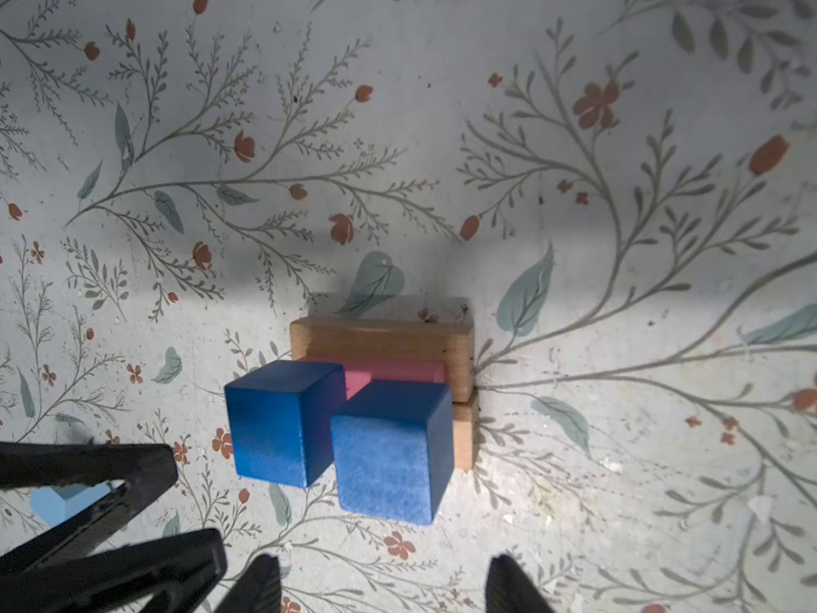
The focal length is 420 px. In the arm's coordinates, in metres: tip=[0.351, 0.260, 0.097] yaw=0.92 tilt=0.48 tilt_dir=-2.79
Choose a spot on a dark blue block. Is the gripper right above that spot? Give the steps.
Dark blue block: at (391, 429)
Where the gripper would land: (418, 510)
Gap right in the image ≈ -0.008 m
Gap up in the image ≈ 0.022 m
Image right, in the arm's axes = (cos(yaw), sin(yaw)) = (cos(0.92), sin(0.92)) = (0.606, 0.796)
Image up, in the arm's axes = (-sin(yaw), cos(yaw)) = (-0.796, 0.606)
Move = gap right × image right + gap up × image up = -0.008 × (0.606, 0.796) + 0.022 × (-0.796, 0.606) = (-0.022, 0.007) m
Goal = tip + move = (0.351, 0.260) + (-0.022, 0.007) = (0.329, 0.267) m
Length of the move = √((-0.022)² + 0.007²) = 0.023 m
Lined up (within 0.02 m)? 0.023 ≥ 0.02, so no
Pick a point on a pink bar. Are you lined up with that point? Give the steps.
Pink bar: at (362, 371)
Where the gripper would land: (418, 510)
Gap right in the image ≈ -0.032 m
Gap up in the image ≈ 0.026 m
Image right, in the arm's axes = (cos(yaw), sin(yaw)) = (cos(0.92), sin(0.92)) = (0.606, 0.796)
Image up, in the arm's axes = (-sin(yaw), cos(yaw)) = (-0.796, 0.606)
Move = gap right × image right + gap up × image up = -0.032 × (0.606, 0.796) + 0.026 × (-0.796, 0.606) = (-0.040, -0.010) m
Goal = tip + move = (0.351, 0.260) + (-0.040, -0.010) = (0.311, 0.250) m
Length of the move = √((-0.040)² + (-0.010)²) = 0.041 m
Lined up (within 0.02 m)? 0.041 ≥ 0.02, so no
